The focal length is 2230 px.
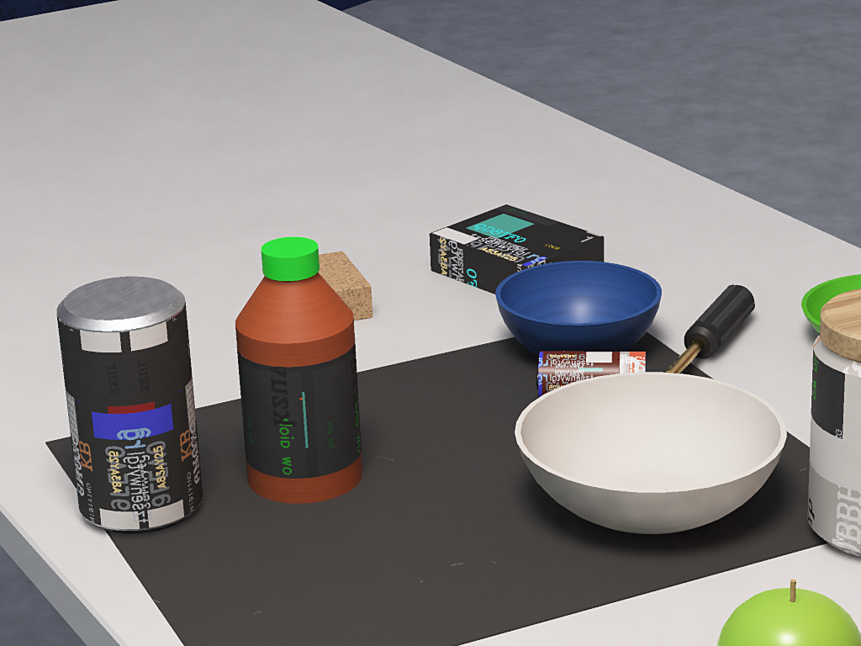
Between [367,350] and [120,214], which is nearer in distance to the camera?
[367,350]

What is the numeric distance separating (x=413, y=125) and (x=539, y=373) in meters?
0.54

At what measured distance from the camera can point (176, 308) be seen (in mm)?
1140

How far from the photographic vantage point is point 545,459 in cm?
118.4

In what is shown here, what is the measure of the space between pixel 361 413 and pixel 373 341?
104mm

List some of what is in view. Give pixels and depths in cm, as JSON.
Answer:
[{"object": "screwdriver", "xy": [715, 325], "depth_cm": 133.7}, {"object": "box", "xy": [507, 246], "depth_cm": 145.2}]

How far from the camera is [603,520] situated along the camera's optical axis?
112.4cm

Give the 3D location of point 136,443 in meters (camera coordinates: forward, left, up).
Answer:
(1.146, 0.151, -0.062)

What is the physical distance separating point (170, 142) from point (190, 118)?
0.198 feet

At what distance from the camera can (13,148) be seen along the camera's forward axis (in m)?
1.76

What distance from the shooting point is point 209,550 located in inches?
45.32

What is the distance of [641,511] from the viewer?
1.11 m

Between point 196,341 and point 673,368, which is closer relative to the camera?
point 673,368

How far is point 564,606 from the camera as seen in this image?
3.564 feet

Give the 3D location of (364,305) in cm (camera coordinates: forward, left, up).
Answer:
(141.7, 4.2, 1.1)

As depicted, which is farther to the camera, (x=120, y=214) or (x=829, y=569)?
(x=120, y=214)

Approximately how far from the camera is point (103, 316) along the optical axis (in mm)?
1127

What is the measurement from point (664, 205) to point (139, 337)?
0.57 metres
